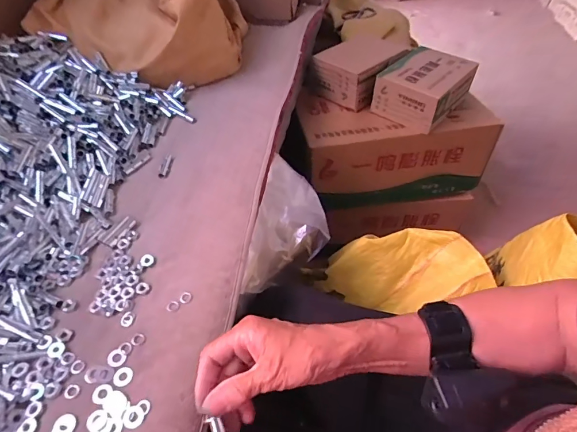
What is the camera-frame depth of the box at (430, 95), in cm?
78.4
